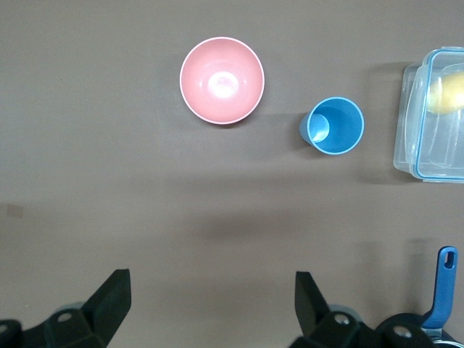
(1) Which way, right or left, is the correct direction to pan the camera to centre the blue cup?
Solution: right
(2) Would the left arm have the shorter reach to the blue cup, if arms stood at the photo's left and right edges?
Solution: no
